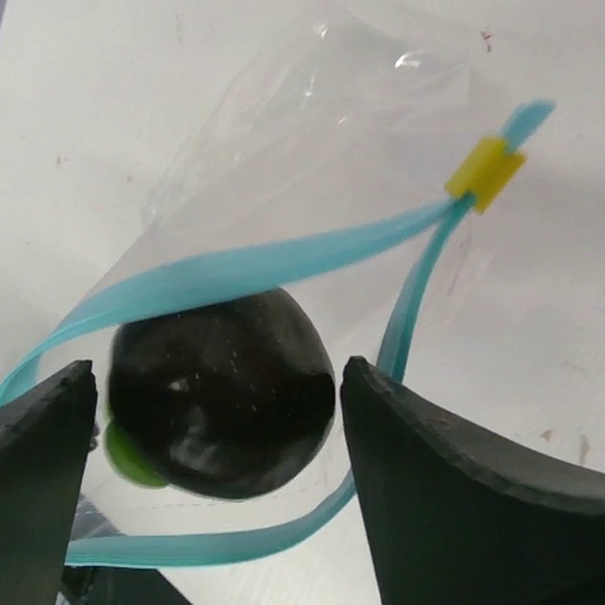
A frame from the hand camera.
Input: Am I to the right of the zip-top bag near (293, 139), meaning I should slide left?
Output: nope
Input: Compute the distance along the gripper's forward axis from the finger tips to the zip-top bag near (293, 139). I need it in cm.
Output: 22.8
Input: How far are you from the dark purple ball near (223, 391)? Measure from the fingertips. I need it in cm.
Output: 1.6
